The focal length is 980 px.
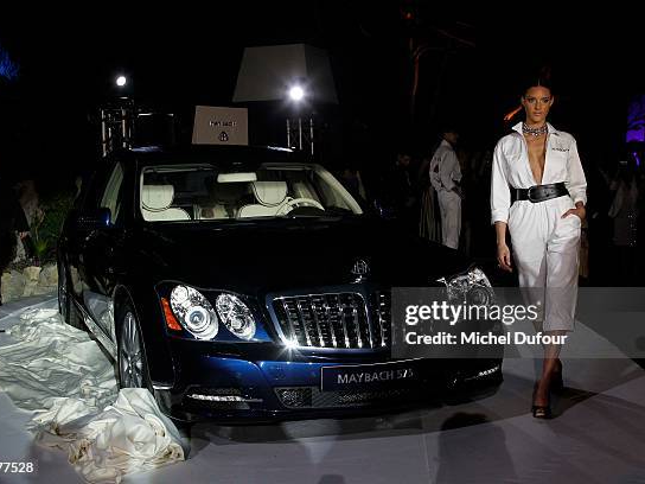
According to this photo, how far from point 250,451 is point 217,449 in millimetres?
177

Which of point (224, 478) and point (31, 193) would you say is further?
point (31, 193)

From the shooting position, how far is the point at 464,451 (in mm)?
4794

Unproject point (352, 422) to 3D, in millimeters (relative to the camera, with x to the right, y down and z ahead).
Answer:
(165, 985, 5343)

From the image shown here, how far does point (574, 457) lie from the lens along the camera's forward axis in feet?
15.4

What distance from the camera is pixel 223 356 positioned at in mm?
4572

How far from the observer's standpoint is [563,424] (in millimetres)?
5296

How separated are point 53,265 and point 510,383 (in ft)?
21.7

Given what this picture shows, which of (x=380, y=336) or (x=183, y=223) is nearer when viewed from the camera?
(x=380, y=336)

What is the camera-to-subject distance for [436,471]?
177 inches

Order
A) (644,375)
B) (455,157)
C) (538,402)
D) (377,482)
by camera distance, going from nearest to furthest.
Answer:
(377,482)
(538,402)
(644,375)
(455,157)

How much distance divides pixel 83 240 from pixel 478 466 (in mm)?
3532

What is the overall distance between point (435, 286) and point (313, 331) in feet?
2.39

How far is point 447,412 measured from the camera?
5521 mm

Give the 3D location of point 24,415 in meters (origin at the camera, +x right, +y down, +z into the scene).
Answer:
(-1.72, 1.00, 5.67)

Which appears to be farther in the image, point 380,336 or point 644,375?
point 644,375

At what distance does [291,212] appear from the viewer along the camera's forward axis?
20.5 ft

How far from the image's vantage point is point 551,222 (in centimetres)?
544

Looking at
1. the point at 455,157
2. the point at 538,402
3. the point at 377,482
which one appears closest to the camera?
the point at 377,482

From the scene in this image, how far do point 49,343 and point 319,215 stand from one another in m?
2.72

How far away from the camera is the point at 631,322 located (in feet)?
28.4

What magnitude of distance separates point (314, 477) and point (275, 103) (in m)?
28.8

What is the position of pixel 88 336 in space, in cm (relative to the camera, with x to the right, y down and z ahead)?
(-186, 75, 780)
